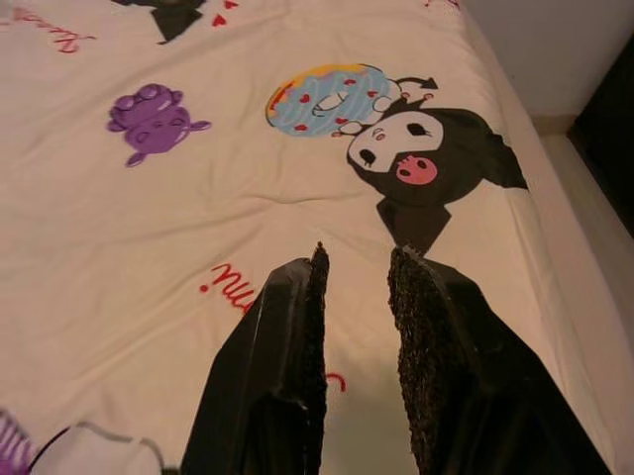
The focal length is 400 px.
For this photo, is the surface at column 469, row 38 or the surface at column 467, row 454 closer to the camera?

The surface at column 467, row 454

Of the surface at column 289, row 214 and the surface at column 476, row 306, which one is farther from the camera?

The surface at column 289, row 214

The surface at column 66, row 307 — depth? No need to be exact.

32cm

